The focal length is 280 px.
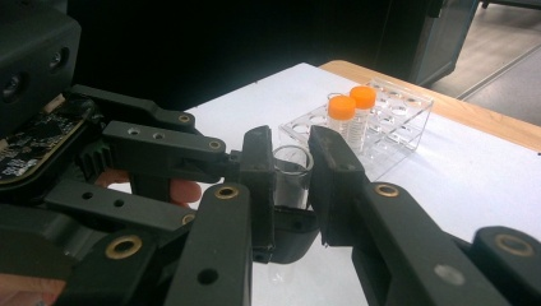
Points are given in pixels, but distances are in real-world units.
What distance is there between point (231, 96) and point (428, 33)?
4.231 ft

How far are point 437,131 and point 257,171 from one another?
383 millimetres

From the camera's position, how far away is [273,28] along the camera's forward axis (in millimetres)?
1172

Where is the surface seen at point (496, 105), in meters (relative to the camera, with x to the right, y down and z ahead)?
(1.352, -0.285, 1.641)

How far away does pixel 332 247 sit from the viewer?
0.832ft

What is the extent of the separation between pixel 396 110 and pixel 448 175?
0.323 feet

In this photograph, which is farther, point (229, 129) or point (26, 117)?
point (229, 129)

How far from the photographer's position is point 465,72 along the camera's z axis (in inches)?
78.24

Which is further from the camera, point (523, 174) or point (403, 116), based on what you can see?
point (523, 174)

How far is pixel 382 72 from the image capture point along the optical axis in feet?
4.601

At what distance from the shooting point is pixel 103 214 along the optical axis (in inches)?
3.30

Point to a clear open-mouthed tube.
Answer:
[291,174]

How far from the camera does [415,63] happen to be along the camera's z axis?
4.638 feet

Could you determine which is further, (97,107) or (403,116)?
(403,116)

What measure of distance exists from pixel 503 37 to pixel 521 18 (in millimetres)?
703

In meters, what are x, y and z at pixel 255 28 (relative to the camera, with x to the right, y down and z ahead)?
(-0.058, -0.496, 1.103)

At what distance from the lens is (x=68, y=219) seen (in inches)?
3.17

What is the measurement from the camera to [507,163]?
0.319 meters
